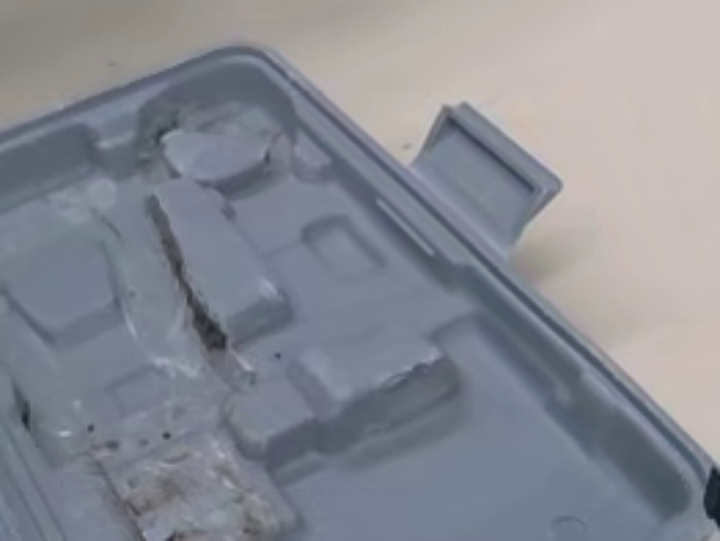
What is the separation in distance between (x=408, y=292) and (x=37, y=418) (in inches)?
3.62

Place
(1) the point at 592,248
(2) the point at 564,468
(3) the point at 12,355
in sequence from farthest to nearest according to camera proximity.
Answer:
(1) the point at 592,248, (3) the point at 12,355, (2) the point at 564,468

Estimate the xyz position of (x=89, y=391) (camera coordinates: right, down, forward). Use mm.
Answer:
(-62, 28, 248)

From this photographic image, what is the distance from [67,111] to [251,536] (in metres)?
0.15

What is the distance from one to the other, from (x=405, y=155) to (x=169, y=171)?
67mm

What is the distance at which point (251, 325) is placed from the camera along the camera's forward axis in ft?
0.84

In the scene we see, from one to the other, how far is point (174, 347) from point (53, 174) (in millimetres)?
79

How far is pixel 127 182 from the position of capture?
0.30 m

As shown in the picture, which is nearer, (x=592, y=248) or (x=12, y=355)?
(x=12, y=355)

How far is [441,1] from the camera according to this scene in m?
0.38

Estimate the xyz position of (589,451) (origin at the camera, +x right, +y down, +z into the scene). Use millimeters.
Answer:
(48, 38, 231)

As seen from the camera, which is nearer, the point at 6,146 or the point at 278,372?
the point at 278,372

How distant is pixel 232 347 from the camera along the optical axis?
0.25 m

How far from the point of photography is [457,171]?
271 millimetres

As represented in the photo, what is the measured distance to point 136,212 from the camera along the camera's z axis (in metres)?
0.29

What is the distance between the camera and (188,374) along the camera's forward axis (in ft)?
0.82

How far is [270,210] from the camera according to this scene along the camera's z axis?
290mm

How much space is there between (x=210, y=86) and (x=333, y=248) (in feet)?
0.24

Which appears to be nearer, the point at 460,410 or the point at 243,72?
the point at 460,410

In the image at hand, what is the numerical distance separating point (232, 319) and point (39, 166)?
0.09 m

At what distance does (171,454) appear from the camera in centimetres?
23.3

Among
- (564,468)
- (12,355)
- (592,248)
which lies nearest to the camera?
(564,468)

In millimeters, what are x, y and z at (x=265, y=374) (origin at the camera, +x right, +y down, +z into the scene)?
(-21, 24, 248)
